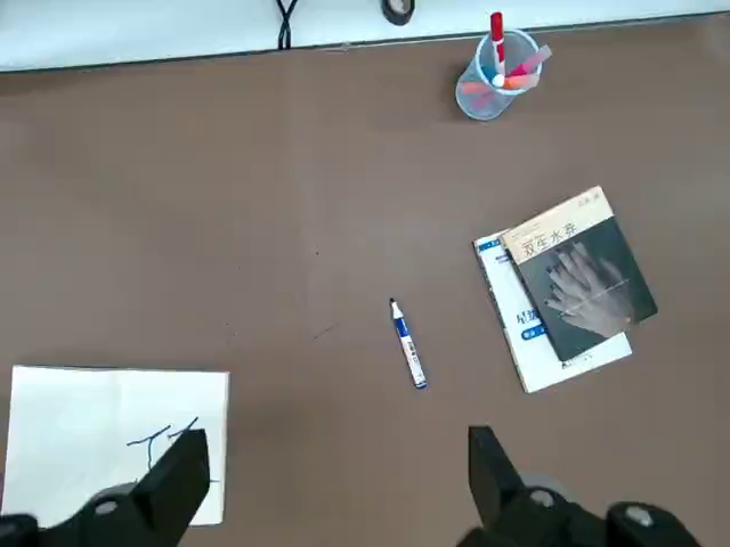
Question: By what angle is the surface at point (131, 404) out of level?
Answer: about 1 degree

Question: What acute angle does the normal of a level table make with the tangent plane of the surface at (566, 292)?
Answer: about 87 degrees

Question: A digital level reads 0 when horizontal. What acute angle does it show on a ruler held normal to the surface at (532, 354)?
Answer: about 88 degrees

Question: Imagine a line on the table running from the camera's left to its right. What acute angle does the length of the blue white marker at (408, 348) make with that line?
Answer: about 72 degrees

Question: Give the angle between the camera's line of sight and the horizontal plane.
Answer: about 85 degrees

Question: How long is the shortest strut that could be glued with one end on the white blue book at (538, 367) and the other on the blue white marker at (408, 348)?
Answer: about 130 mm

